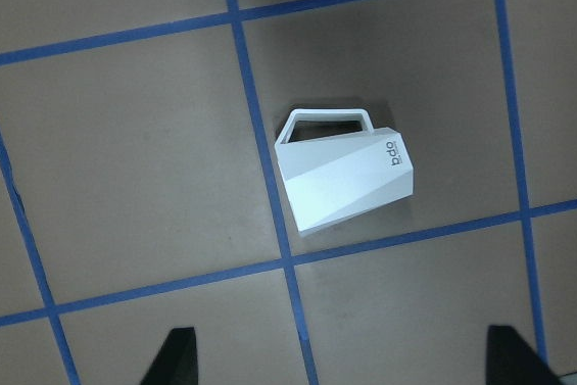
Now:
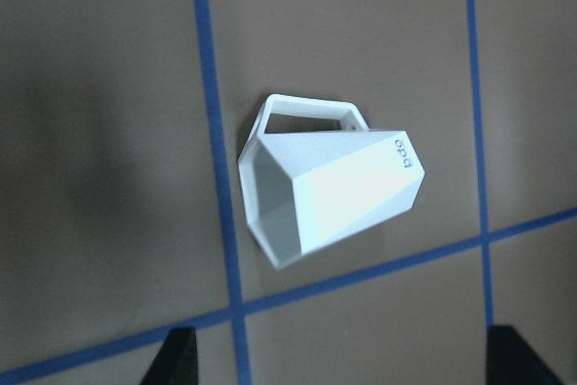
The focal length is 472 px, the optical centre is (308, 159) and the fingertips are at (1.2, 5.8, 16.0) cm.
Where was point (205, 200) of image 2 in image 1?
[257, 188]
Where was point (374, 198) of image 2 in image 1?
[360, 191]
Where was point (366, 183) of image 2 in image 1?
[353, 180]
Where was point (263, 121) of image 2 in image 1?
[286, 131]
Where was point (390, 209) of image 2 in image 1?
[380, 198]
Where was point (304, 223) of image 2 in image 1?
[298, 211]
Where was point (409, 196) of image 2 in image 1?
[400, 187]
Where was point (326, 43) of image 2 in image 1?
[344, 59]
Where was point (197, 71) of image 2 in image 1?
[243, 97]
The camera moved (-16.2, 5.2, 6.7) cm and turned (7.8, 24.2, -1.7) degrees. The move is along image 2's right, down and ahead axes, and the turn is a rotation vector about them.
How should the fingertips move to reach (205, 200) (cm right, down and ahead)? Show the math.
Same point in image 1: (257, 188)
Lens distortion: small
Corrected for the turn = (257, 188) rotated by (-7.8, -24.2, 1.7) degrees = (26, 259)
Parallax in x = 26 - 205 = -179 px
Pixels from centre = 26 - 308 = -282 px
Depth = (focal length * move right - pixels from centre * move ahead) / parallax = (472 * (-16.2) - (-282) * 6.7) / (-179) = (-7646.4 - (-1889.4)) / (-179) = -5757 / (-179) = 32.2 cm
Right of the camera = (x - centre x) * depth / focal length = (205 - 308) * 32.2 / 472 = -7.0 cm
Down from the camera = (y - centre y) * depth / focal length = (200 - 159) * 32.2 / 472 = 2.8 cm
Offset = (right, down, depth) - fingertips = (-7.0, 2.8, 32.2) - (1.2, 5.8, 16.0) = (-8.2, -3.0, 16.2) cm
Between the fingers? no
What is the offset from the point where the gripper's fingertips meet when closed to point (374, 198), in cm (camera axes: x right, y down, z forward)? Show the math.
Same point in image 1: (360, 191)
Lens distortion: small
Corrected for the turn = (360, 191) rotated by (-7.8, -24.2, 1.7) degrees = (152, 259)
Parallax in x = 152 - 374 = -222 px
Pixels from centre = 152 - 308 = -156 px
Depth = (focal length * move right - pixels from centre * move ahead) / parallax = (472 * (-16.2) - (-156) * 6.7) / (-222) = (-7646.4 - (-1045.2)) / (-222) = -6601.2 / (-222) = 29.7 cm
Right of the camera = (x - centre x) * depth / focal length = (374 - 308) * 29.7 / 472 = 4.2 cm
Down from the camera = (y - centre y) * depth / focal length = (198 - 159) * 29.7 / 472 = 2.5 cm
Offset = (right, down, depth) - fingertips = (4.2, 2.5, 29.7) - (1.2, 5.8, 16.0) = (3.0, -3.3, 13.7) cm
Between the fingers? no
